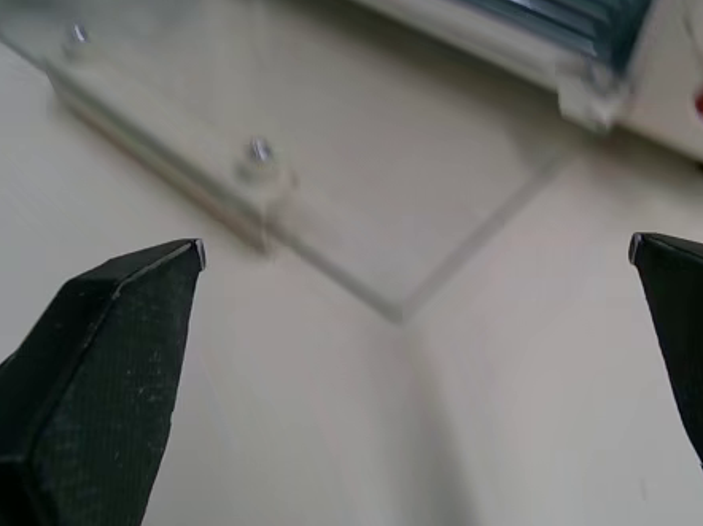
Can you measure pixel (428, 331) to pixel (438, 245) in mm? Digits only.
40

Range to pixel (158, 288) in mm? Digits only.
87

Give me the range from the camera to pixel (428, 331). Give it in mm. Digits only.
205

Which is farther away in this picture, pixel (541, 75) or pixel (435, 398)?
pixel (541, 75)

Pixel (533, 2): more than 400 millimetres from the lens or not? Return a boolean.
false

